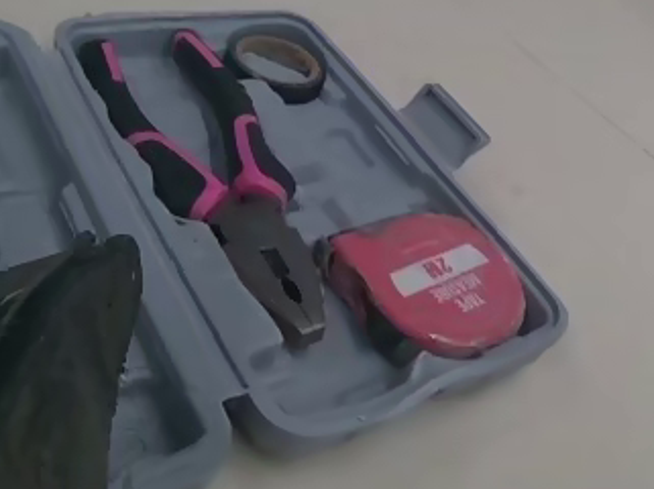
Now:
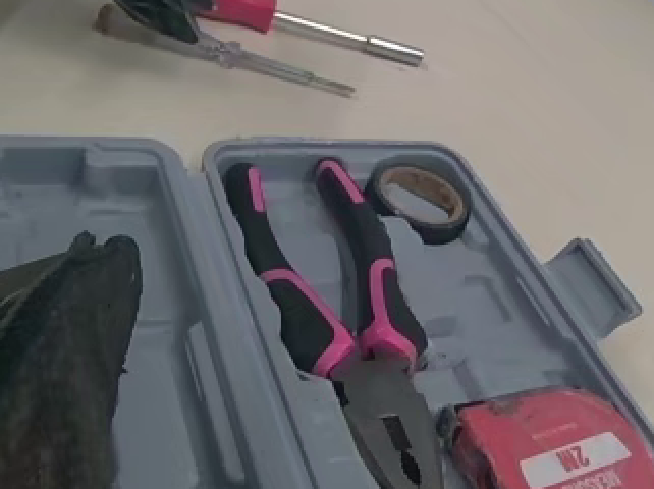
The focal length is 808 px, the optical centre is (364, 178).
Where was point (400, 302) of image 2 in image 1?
[266, 153]
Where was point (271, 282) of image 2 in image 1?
[139, 143]
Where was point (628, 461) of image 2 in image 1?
[486, 266]
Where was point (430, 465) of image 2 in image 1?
[309, 286]
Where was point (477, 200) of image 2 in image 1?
[333, 61]
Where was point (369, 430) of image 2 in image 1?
[249, 263]
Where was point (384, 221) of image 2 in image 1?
[243, 83]
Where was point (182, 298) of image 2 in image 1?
[51, 165]
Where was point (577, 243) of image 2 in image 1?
[428, 88]
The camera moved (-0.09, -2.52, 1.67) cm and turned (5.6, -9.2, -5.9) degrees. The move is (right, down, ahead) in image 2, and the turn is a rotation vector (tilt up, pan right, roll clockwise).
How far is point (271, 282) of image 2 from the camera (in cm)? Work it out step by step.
Match in image 1: (139, 143)
Lens distortion: small
Without the rotation = (139, 143) rotated by (-5.6, 9.2, 5.9) degrees = (274, 206)
Disparity in y = 206 − 282 = -76 px
Pixels from centre = 206 − 178 = 28 px
Depth = (focal length × move down − pixels from centre × move ahead) ÷ disparity = (808 × (-2.52) − 28 × 1.67) ÷ (-76) = (-2036.16 − 46.76) ÷ (-76) = -2082.92 ÷ (-76) = 27.4 cm
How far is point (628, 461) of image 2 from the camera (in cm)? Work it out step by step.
Match in image 1: (486, 266)
Lens distortion: small
Without the rotation = (486, 266) rotated by (-5.6, 9.2, 5.9) degrees = (612, 372)
Disparity in y = 372 − 461 = -89 px
Pixels from centre = 372 − 178 = 194 px
Depth = (focal length × move down − pixels from centre × move ahead) ÷ disparity = (808 × (-2.52) − 194 × 1.67) ÷ (-89) = (-2036.16 − 323.98) ÷ (-89) = -2360.14 ÷ (-89) = 26.5 cm
